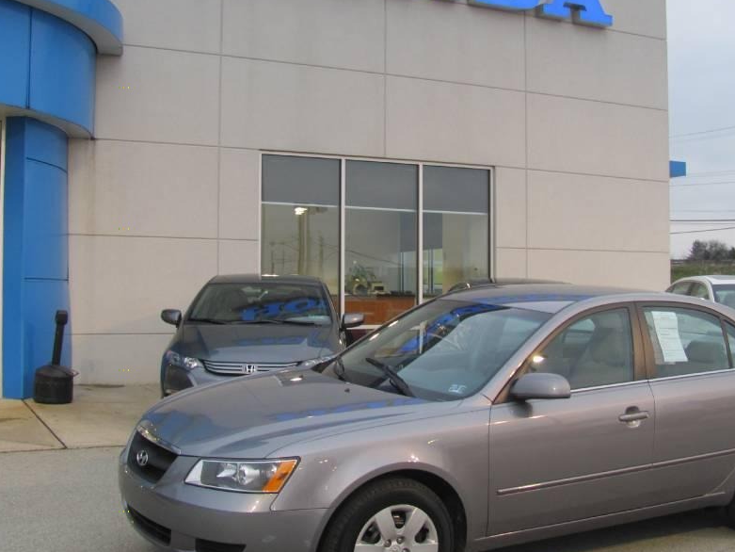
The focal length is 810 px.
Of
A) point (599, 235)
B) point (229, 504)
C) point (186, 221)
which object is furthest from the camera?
point (599, 235)

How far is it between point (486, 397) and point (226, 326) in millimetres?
4729

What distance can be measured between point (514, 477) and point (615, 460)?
0.67m

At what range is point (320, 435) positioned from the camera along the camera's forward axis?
12.4ft

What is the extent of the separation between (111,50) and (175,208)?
7.52 feet

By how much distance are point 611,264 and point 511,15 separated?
4.71 m

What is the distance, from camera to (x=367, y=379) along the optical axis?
4.64 metres

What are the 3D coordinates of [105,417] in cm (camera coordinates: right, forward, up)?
(-279, 890, -151)

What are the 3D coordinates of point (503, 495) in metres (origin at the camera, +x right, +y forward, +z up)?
(0.68, 4.08, -1.10)

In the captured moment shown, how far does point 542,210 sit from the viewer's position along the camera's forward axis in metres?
13.9

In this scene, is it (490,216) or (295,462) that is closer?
(295,462)

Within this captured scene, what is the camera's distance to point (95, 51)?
36.4 ft

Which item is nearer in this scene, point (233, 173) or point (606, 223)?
point (233, 173)

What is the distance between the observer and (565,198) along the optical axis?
1402 cm

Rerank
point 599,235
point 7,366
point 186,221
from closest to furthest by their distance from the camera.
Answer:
point 7,366
point 186,221
point 599,235

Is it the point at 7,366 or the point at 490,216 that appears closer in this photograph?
the point at 7,366

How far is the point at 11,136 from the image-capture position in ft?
32.4

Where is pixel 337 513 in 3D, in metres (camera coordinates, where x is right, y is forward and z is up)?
(-0.13, 3.72, -1.08)

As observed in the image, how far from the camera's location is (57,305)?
34.9 feet

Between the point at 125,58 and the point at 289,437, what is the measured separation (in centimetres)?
906

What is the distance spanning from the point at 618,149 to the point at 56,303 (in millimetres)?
9705

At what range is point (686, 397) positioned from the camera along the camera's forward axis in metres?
4.66

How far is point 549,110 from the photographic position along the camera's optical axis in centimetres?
1391
